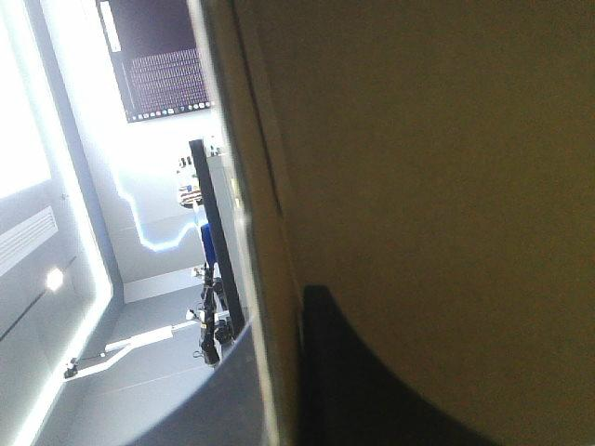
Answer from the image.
Okay, the point at (24, 165) versus the point at (90, 228): which one's closer to the camera? The point at (24, 165)
How far does the point at (85, 134) lie from the point of view of this shot? 3.64 m
Where along the depth axis is the point at (180, 380), counting from the camera? 3.27 m
From the camera's point of view, is the point at (69, 146) or the point at (19, 260) farther away? The point at (69, 146)
the camera and the point at (25, 13) more than 4.7 m apart? Reply YES or NO. NO
Please estimate how far the point at (24, 165) lies from the point at (85, 134). 0.64 m
